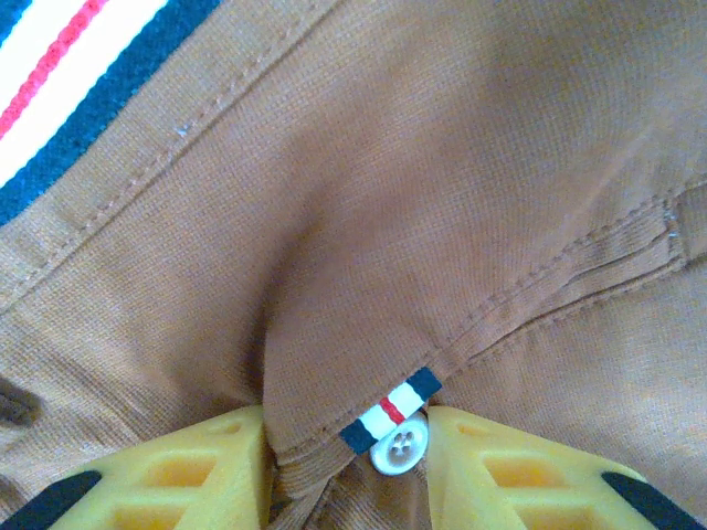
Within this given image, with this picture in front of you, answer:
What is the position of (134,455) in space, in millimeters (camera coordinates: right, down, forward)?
(-34, 30, 69)

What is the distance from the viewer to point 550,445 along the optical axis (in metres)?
0.072

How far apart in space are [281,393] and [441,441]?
0.031 metres

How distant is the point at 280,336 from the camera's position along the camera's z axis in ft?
0.283

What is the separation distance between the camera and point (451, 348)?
88 mm

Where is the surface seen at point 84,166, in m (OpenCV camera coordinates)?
(-0.043, -0.017, 0.071)

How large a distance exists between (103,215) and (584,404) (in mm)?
111

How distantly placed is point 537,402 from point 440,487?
3.5 cm

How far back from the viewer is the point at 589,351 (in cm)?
10.2

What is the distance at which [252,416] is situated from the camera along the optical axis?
83mm

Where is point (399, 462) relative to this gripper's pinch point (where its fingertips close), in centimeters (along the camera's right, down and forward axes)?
(1.1, 0.8, 0.1)

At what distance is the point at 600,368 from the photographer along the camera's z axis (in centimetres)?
10.3

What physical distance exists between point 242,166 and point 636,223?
0.271ft

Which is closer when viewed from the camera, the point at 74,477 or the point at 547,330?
the point at 74,477

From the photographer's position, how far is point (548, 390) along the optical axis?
0.101 metres

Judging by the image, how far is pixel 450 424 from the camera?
8.0 cm

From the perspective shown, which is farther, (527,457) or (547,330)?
(547,330)

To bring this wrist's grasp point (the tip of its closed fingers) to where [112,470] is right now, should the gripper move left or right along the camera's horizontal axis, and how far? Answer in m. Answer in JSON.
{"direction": "left", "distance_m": 0.036}

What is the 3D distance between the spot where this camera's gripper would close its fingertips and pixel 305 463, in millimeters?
13

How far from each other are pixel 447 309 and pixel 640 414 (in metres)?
0.062

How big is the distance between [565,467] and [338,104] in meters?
0.068

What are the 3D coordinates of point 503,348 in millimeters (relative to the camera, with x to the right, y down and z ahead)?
(36, 18, 99)

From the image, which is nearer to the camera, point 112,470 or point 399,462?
point 112,470

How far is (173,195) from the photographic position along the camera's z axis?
73mm
